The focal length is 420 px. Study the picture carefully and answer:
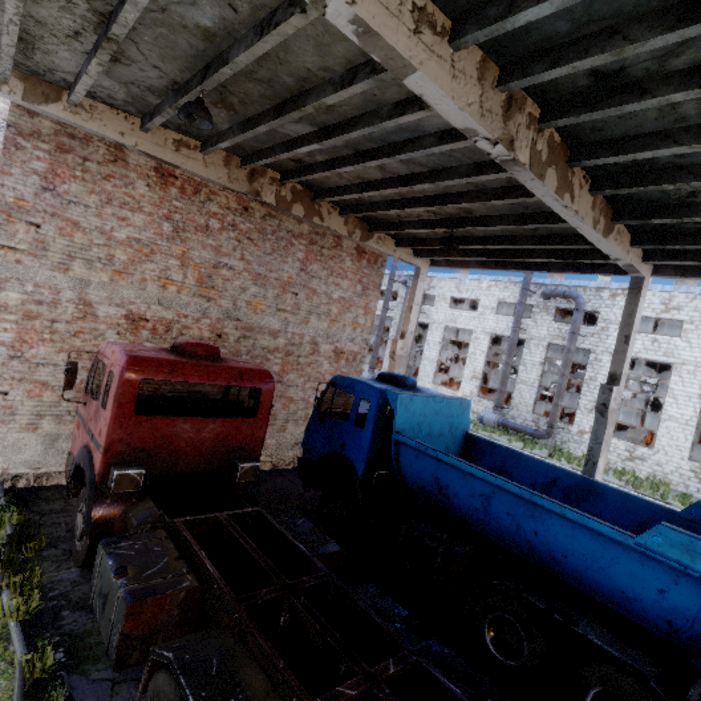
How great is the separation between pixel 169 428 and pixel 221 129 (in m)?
6.14

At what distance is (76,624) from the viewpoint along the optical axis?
608 cm

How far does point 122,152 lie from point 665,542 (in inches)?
472

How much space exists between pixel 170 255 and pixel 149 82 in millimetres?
4035

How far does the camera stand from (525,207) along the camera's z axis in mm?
9237

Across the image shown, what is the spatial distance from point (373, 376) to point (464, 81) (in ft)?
119

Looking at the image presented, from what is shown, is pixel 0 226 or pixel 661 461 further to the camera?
pixel 661 461

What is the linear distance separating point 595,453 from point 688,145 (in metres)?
7.16

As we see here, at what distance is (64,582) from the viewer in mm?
6841

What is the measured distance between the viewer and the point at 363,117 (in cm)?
701

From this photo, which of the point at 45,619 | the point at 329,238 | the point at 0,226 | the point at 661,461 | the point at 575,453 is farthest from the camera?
the point at 575,453

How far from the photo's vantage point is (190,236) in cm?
1067

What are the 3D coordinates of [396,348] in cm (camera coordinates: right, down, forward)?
(165, -10, 1518)

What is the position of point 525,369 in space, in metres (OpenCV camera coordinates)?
(12.67, 1.35, 30.62)

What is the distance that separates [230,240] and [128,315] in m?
3.18

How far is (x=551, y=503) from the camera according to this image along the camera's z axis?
20.9 ft

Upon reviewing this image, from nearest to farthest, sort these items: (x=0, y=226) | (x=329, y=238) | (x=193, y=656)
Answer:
1. (x=193, y=656)
2. (x=0, y=226)
3. (x=329, y=238)

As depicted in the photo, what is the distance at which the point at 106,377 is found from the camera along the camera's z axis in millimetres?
7062

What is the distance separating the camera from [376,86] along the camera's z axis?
6136mm

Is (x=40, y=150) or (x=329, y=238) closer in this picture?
(x=40, y=150)

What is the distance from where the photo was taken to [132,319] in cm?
1016

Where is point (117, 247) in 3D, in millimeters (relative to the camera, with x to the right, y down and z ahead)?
(-5282, -2351, 9688)

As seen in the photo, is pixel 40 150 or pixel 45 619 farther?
pixel 40 150
